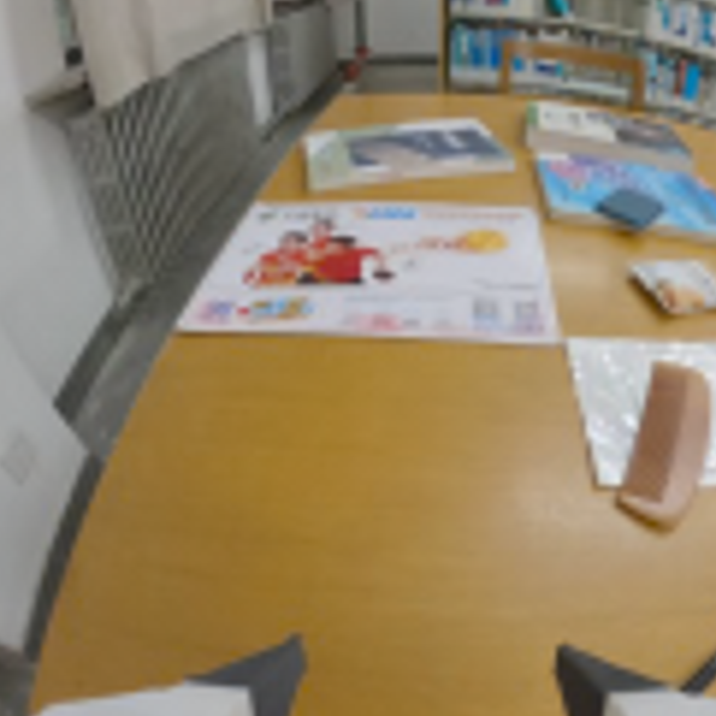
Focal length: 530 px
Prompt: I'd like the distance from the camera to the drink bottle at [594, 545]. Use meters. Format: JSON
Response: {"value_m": null}

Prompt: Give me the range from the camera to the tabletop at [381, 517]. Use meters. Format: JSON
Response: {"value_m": 0.282}

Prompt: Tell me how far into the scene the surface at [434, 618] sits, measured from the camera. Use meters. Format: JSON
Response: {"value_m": 0.235}

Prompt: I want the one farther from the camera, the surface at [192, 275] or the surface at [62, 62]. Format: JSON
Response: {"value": "surface at [192, 275]"}

